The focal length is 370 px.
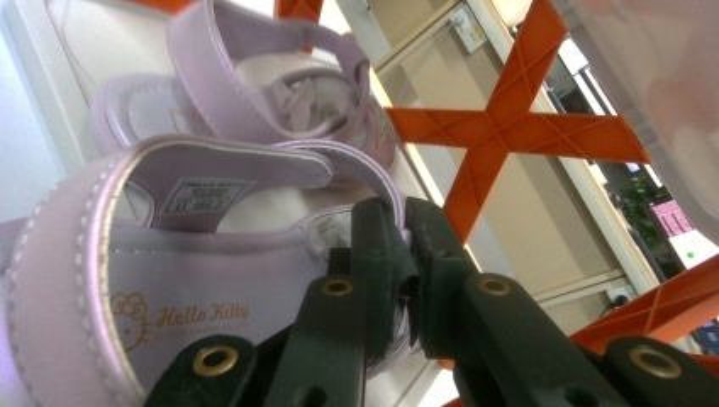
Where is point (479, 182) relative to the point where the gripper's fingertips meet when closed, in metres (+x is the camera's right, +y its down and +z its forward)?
(0.090, -0.024, 0.192)

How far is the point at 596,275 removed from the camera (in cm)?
136.5

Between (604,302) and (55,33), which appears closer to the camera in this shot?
(55,33)

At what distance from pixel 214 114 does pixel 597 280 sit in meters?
1.605

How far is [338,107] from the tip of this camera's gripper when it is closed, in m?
0.107

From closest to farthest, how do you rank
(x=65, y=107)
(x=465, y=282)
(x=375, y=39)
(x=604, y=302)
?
(x=465, y=282) → (x=65, y=107) → (x=604, y=302) → (x=375, y=39)

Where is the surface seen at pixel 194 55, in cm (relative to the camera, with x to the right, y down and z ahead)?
(-5.1, -4.6, 11.3)

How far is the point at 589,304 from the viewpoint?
1410mm

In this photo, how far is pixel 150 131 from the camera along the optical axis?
13.2 cm

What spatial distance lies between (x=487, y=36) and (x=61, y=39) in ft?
4.979

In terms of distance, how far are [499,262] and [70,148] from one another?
5.330 feet

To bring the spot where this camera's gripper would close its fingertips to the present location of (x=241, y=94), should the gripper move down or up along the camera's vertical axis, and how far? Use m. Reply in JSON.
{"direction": "up", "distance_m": 0.034}

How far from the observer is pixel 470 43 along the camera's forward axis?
1.456 m

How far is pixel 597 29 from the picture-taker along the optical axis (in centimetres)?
23.3

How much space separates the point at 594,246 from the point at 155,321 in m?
1.563

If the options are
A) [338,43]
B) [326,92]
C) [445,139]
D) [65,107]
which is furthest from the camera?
[445,139]

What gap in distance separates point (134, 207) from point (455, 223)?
0.844 feet

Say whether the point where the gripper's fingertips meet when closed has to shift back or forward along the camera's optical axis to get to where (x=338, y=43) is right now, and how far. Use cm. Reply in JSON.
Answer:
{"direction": "forward", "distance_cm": 4.7}

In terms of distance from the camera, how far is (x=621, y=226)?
4.242ft

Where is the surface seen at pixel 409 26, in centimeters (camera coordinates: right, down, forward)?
(22.5, -78.7, 163.2)

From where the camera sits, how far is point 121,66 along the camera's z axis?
155mm

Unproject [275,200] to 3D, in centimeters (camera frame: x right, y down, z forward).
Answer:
(-4.2, -0.1, 18.5)

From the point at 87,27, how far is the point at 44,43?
2.2 cm

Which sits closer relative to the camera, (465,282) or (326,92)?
(465,282)

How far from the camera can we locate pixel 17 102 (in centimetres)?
12.9

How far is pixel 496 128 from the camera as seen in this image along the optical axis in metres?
0.291

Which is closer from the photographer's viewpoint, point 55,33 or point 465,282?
point 465,282
